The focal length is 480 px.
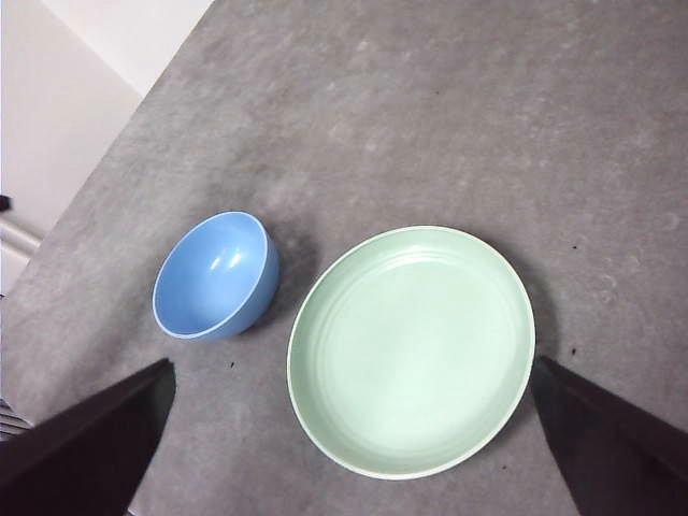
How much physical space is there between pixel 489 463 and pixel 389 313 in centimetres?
13.6

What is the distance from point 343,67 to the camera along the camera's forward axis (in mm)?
626

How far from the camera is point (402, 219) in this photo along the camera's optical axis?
460 millimetres

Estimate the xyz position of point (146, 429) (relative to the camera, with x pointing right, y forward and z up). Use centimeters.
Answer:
(-4.6, 10.8, -3.8)

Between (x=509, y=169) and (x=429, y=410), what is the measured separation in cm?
22.2

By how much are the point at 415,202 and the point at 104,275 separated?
0.43 meters

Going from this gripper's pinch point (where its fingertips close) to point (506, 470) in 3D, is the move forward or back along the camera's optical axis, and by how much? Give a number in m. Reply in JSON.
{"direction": "forward", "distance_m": 0.197}

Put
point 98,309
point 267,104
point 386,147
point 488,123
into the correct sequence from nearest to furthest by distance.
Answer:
point 488,123
point 386,147
point 98,309
point 267,104

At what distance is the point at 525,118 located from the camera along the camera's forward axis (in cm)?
45.3

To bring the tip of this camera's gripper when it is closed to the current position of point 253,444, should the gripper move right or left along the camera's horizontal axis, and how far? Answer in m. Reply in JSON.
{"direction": "left", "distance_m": 0.085}

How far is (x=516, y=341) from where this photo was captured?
1.131 ft

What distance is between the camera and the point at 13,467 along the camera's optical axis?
74mm

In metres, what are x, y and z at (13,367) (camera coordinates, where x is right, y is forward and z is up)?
(-0.438, 0.628, -0.143)

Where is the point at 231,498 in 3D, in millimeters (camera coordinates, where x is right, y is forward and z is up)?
(-98, 396, -197)

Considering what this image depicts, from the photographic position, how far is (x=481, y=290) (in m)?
0.39

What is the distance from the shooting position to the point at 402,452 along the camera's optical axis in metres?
0.35

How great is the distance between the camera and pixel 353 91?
592 millimetres

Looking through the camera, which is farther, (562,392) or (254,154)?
(254,154)

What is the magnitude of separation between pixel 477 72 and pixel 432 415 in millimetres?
354

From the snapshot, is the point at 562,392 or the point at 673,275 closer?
the point at 562,392

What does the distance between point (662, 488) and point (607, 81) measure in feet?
1.44

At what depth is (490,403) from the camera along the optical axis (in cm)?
33.4

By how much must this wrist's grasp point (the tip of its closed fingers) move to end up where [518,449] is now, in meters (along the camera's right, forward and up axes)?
(0.109, 0.199, -0.099)

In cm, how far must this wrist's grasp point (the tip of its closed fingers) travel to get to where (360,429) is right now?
26.6

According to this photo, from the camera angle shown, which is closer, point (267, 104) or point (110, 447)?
point (110, 447)

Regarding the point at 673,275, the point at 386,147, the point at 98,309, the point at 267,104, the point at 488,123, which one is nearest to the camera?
the point at 673,275

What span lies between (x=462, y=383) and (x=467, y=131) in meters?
0.25
